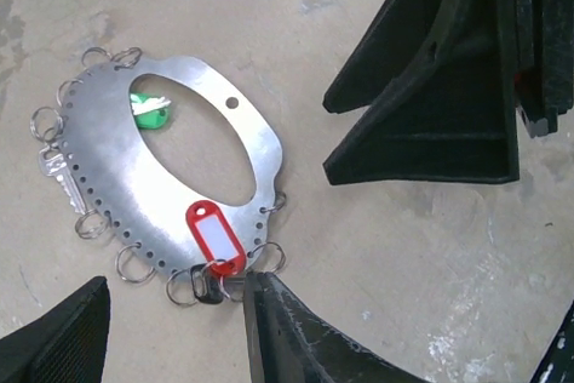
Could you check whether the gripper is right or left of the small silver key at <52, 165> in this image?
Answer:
Right.
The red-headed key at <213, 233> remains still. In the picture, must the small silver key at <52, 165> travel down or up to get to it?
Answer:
Down.
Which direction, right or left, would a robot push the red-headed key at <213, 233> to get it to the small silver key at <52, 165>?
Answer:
Left.
